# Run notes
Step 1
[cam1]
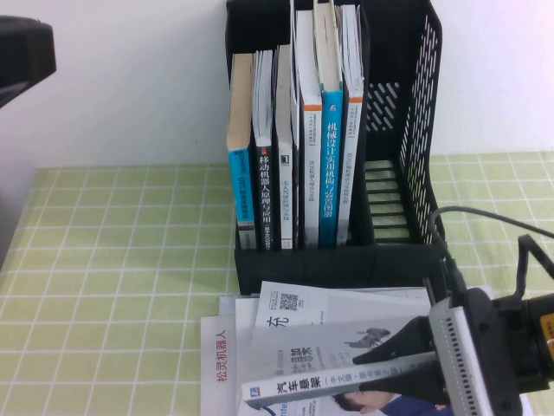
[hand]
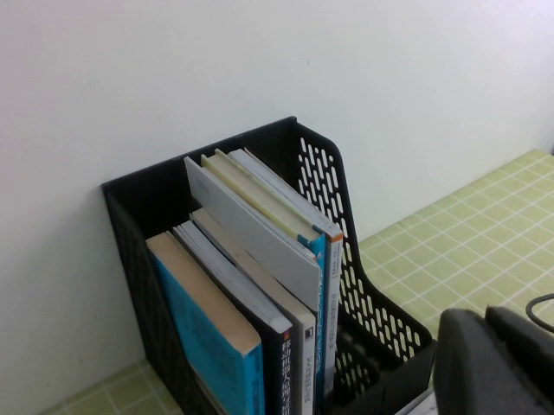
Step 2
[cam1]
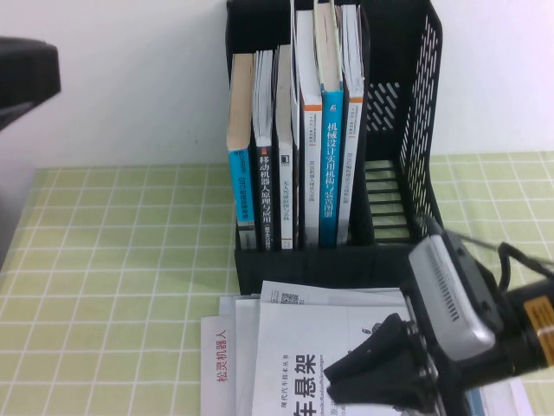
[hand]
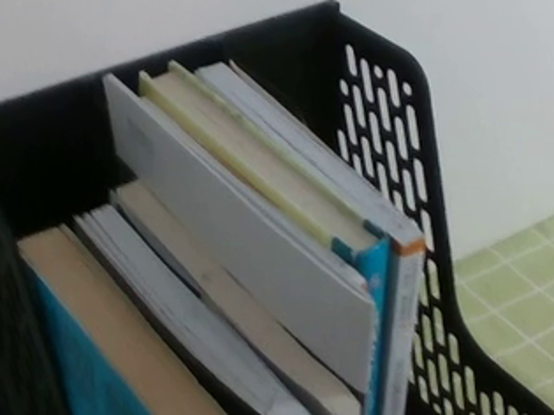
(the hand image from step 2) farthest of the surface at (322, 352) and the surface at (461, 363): The surface at (461, 363).
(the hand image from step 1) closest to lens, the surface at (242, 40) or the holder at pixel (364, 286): The surface at (242, 40).
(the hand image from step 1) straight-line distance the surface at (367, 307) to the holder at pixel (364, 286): 3 cm.
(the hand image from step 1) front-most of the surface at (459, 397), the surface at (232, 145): The surface at (459, 397).
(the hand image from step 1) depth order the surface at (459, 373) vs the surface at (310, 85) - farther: The surface at (310, 85).
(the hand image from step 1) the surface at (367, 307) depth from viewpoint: 66 cm.
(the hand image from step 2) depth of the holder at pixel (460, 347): 65 cm.
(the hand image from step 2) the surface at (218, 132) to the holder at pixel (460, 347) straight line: 23 cm.
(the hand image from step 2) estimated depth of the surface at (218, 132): 52 cm.
